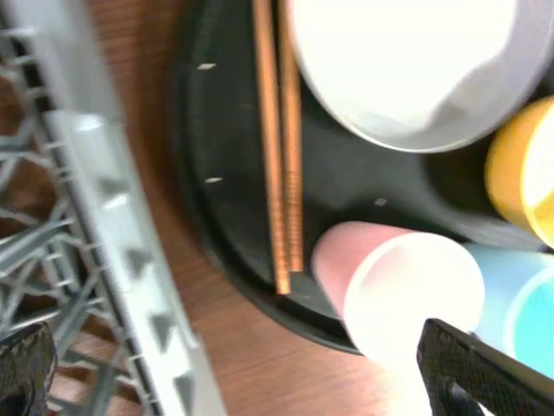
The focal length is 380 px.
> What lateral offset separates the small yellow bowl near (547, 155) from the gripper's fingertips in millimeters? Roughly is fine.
Right: 242 mm
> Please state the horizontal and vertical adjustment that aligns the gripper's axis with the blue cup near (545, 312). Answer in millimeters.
Right: 210 mm / down: 104 mm
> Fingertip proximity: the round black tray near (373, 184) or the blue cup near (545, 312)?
The round black tray
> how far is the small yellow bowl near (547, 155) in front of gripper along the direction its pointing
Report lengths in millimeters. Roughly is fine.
210 mm
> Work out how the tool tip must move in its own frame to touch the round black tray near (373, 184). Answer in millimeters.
Right: 98 mm / down: 33 mm / forward: 184 mm
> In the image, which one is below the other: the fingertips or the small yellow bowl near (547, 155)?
The fingertips
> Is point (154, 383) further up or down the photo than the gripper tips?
Down
